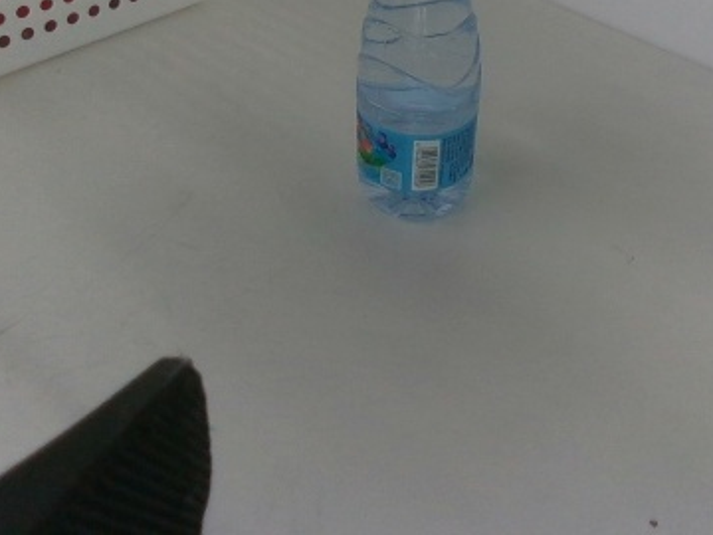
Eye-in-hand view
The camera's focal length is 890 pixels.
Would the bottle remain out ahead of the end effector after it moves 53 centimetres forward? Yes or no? No.
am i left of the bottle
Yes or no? No.
